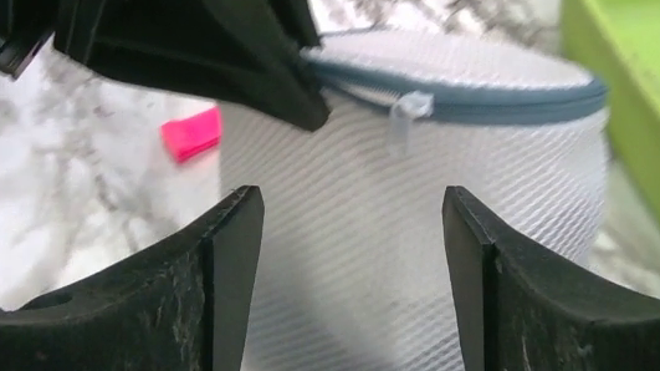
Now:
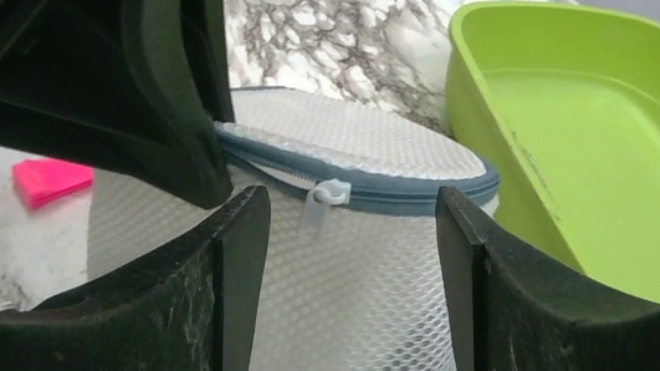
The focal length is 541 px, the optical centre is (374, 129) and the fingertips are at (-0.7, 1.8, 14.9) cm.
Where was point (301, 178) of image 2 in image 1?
[384, 95]
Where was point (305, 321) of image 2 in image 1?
[405, 235]
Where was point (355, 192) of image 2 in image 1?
[438, 105]
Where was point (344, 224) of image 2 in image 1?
[431, 138]
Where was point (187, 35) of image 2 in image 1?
out of view
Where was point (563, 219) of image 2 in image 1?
out of view
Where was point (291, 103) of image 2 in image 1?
[389, 39]
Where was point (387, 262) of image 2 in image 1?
[480, 175]
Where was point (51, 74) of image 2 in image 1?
[156, 18]
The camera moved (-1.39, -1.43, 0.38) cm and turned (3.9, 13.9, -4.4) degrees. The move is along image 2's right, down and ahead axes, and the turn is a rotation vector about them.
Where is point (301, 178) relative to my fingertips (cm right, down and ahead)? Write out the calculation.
Match in image 1: (384, 95)
Lens distortion: small
Without the rotation = (384, 95) rotated by (-3.9, -13.9, 4.4) degrees = (252, 127)
Disparity in y = 127 - 178 = -51 px
Pixels from centre = 127 - 129 = -2 px
Depth = (focal length * move down - pixels from centre * move ahead) / disparity = (541 * (-1.43) - (-2) * 0.38) / (-51) = (-773.63 - (-0.76)) / (-51) = -772.87 / (-51) = 15.2 cm
Right of the camera = (x - centre x) * depth / focal length = (301 - 374) * 15.2 / 541 = -2.1 cm
Down from the camera = (y - centre y) * depth / focal length = (178 - 129) * 15.2 / 541 = 1.4 cm
From the fingertips = (right, down, depth) - fingertips = (-2.1, 1.4, 15.2) - (-0.7, 1.8, 14.9) = (-1.4, -0.4, 0.3) cm
Is that point where the fingertips would close? maybe
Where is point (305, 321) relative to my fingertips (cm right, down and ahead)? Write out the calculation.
Match in image 1: (405, 235)
Lens distortion: small
Without the rotation = (405, 235) rotated by (-3.9, -13.9, 4.4) degrees = (262, 273)
Disparity in y = 273 - 321 = -48 px
Pixels from centre = 273 - 129 = 144 px
Depth = (focal length * move down - pixels from centre * move ahead) / disparity = (541 * (-1.43) - 144 * 0.38) / (-48) = (-773.63 - 54.72) / (-48) = -828.35 / (-48) = 17.3 cm
Right of the camera = (x - centre x) * depth / focal length = (305 - 374) * 17.3 / 541 = -2.2 cm
Down from the camera = (y - centre y) * depth / focal length = (321 - 129) * 17.3 / 541 = 6.1 cm
From the fingertips = (right, down, depth) - fingertips = (-2.2, 6.1, 17.3) - (-0.7, 1.8, 14.9) = (-1.5, 4.3, 2.4) cm
Is that point where the fingertips would close? no
